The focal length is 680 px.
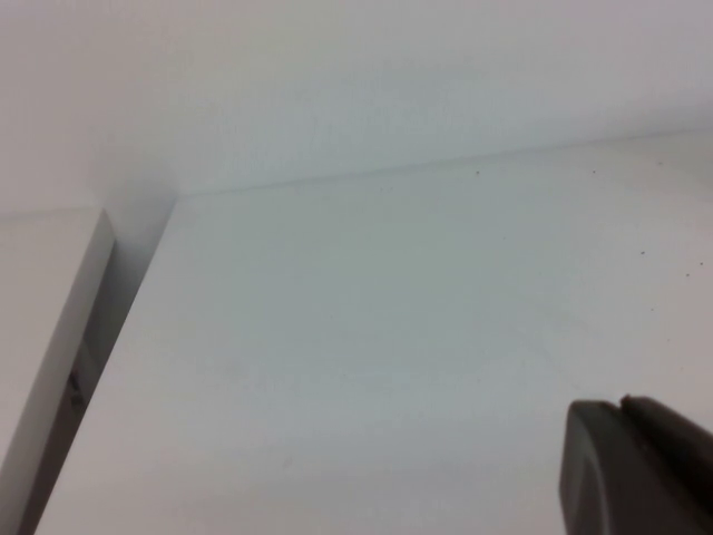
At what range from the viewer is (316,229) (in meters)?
0.513

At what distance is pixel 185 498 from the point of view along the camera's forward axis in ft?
1.051

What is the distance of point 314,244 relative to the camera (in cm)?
49.6

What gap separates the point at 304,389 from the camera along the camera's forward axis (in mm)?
372

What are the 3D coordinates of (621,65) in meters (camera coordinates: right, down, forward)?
(0.208, -0.166, 0.543)

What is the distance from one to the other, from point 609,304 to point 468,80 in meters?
0.228

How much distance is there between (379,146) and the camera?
56.5 cm

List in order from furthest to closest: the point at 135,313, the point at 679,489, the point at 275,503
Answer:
the point at 135,313 > the point at 275,503 > the point at 679,489

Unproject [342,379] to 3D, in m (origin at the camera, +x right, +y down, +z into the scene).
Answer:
(-0.009, 0.059, 0.375)

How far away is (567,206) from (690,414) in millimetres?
206

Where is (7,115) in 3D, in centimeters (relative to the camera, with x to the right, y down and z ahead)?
(-27.3, -12.4, 53.1)

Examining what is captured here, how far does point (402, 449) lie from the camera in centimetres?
33.0

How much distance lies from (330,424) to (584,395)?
0.428 ft

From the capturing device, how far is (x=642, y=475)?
3.40 inches

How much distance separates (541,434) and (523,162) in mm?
295

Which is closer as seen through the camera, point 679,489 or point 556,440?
point 679,489

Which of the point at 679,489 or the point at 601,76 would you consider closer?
the point at 679,489

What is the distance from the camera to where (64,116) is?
0.534 m

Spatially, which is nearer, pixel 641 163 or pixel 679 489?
pixel 679 489

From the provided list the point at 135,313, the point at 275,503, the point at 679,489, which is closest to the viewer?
the point at 679,489

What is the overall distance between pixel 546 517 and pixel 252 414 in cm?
15.6

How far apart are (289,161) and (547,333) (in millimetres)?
276

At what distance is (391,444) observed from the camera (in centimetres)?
33.4
